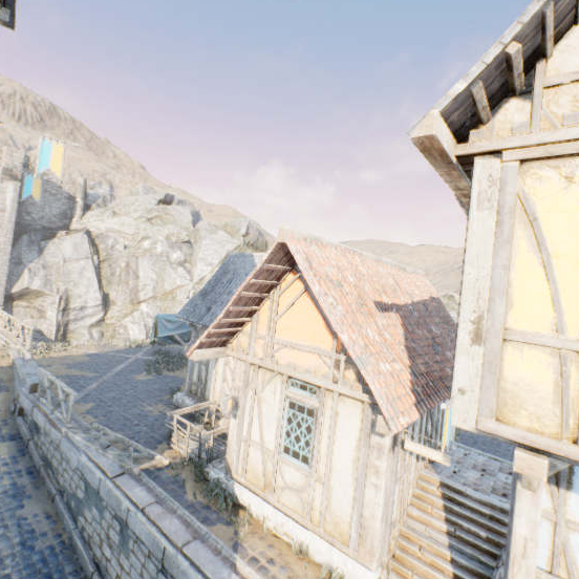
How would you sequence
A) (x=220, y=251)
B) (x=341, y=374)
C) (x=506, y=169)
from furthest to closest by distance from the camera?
(x=220, y=251)
(x=341, y=374)
(x=506, y=169)

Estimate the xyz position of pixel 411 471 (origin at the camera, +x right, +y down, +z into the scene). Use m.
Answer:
(2.58, 3.83, 7.42)

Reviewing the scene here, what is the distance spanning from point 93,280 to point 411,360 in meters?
36.6

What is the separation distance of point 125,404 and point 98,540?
505cm

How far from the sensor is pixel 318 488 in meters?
7.07

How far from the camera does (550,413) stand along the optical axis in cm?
336

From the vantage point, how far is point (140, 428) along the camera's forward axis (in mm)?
11222

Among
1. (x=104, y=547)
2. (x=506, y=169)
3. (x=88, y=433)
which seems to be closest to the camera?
(x=506, y=169)

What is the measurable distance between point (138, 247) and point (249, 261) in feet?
92.5

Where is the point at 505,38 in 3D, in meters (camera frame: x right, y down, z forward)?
(1.96, -2.30, 2.98)

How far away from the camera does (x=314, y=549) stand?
688cm

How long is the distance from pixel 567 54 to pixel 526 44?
23.1 inches

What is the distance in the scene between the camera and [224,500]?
825 cm

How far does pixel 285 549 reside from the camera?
705cm

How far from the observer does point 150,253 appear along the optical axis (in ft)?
119

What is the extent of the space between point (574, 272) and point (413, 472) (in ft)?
19.4

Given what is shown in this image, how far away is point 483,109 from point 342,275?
4126mm

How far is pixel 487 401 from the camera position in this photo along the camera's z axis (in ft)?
11.9

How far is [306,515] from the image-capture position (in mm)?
7160

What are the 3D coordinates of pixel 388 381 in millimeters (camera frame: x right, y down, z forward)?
(1613, 1483, 5637)

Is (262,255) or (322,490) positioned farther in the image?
(262,255)

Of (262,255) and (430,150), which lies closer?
(430,150)

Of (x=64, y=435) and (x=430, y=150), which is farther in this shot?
(x=64, y=435)
